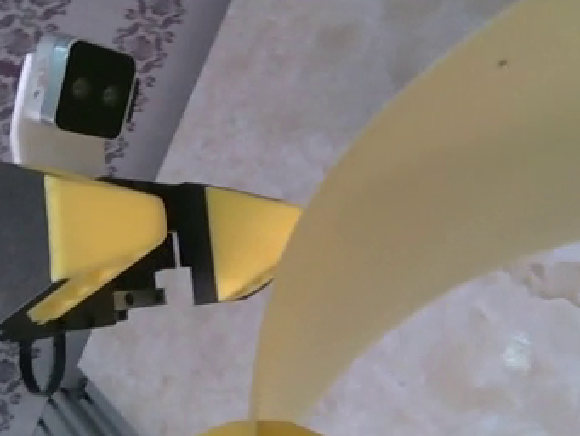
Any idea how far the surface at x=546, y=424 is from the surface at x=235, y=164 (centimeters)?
Approx. 39.4cm
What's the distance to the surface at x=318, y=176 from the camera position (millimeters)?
Approx. 588mm
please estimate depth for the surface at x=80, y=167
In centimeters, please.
Approx. 29.6cm
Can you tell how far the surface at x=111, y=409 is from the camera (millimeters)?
Approx. 707mm
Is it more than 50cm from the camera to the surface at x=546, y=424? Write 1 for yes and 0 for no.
0
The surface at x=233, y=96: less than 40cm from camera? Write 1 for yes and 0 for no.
0
